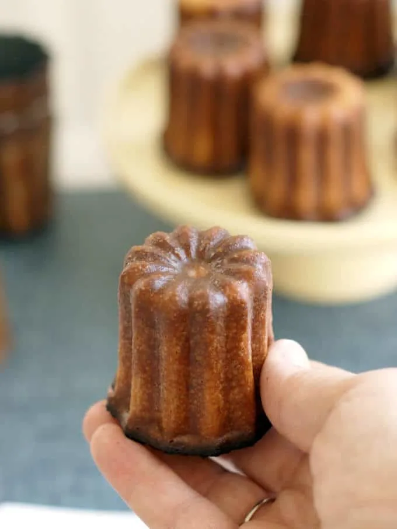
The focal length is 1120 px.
### From this photo, how wide is the blurred canelé in background at column 309, row 144?
(A) 0.096 metres (B) 0.044 metres
(B) 0.044 metres

